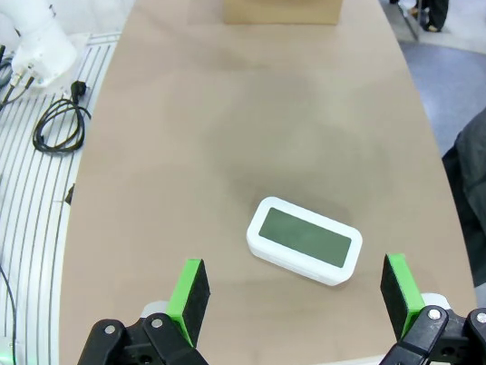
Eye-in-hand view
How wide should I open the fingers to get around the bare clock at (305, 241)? 7.6 centimetres
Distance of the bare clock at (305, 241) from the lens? 39.0 centimetres
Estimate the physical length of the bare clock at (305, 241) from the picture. 13.6 centimetres
